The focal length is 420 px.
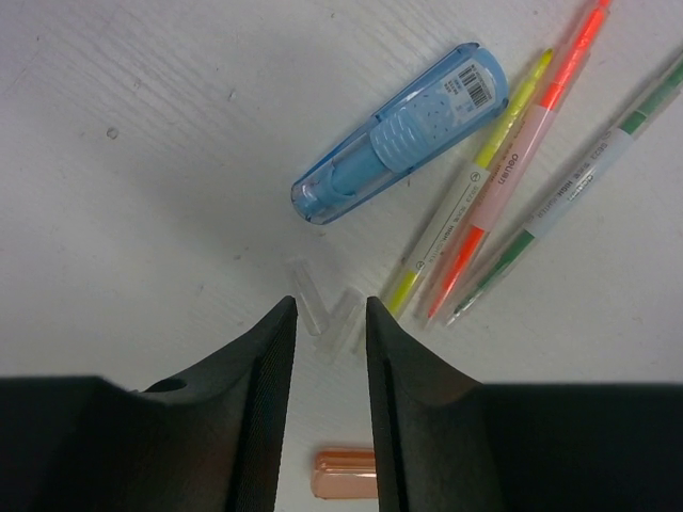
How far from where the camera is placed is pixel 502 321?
18.7cm

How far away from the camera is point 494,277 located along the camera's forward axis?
0.580 ft

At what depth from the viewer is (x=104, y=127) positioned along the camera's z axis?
151mm

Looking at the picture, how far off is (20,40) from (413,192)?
14.7 cm

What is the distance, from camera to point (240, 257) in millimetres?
172

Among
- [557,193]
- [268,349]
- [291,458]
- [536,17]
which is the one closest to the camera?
[268,349]

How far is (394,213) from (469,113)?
4.7 centimetres

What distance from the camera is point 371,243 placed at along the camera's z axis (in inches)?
6.75

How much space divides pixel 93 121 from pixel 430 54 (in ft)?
0.41

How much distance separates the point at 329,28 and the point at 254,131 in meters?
0.04

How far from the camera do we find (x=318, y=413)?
0.20 metres

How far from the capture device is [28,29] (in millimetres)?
139

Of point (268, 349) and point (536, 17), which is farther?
point (536, 17)

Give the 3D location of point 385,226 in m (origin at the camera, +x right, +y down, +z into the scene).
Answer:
(0.015, -0.013, 0.169)

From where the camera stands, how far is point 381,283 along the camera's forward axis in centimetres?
17.9

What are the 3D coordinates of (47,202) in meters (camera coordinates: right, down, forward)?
(-0.118, -0.022, 0.162)

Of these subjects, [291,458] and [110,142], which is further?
[291,458]

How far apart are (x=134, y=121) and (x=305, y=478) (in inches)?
7.50

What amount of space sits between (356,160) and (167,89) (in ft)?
0.24

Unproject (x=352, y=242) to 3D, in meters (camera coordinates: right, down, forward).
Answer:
(0.002, -0.007, 0.171)

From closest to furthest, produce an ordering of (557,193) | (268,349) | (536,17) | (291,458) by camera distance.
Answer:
(268,349)
(536,17)
(557,193)
(291,458)

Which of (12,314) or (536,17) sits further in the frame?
(12,314)

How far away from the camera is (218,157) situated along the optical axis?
0.513ft
